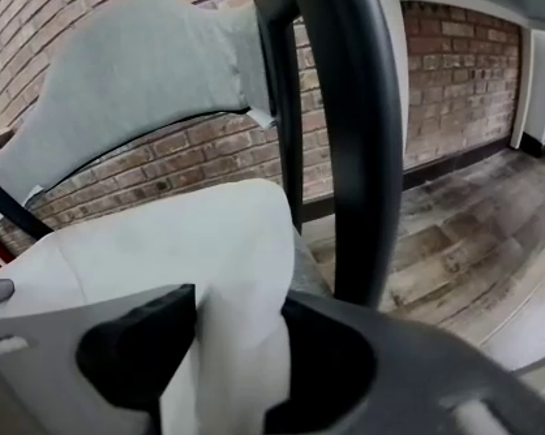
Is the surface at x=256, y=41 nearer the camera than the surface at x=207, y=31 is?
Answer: Yes.
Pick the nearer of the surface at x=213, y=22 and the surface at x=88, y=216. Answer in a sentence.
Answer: In this photo, of the surface at x=213, y=22 and the surface at x=88, y=216, the one closer to the camera is the surface at x=213, y=22.
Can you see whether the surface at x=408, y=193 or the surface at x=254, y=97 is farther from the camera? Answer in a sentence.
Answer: Measured from the camera, the farther of the surface at x=408, y=193 and the surface at x=254, y=97 is the surface at x=408, y=193.
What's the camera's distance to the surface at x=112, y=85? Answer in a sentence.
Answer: Along the camera's viewing axis, the surface at x=112, y=85 is 22.0 centimeters out.
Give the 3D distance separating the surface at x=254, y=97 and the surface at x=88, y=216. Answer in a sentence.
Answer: Between the surface at x=254, y=97 and the surface at x=88, y=216, the distance is 82.7 centimeters.
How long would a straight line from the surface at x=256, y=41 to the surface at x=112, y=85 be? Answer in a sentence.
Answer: Between the surface at x=256, y=41 and the surface at x=112, y=85, the distance is 28.7 centimeters.
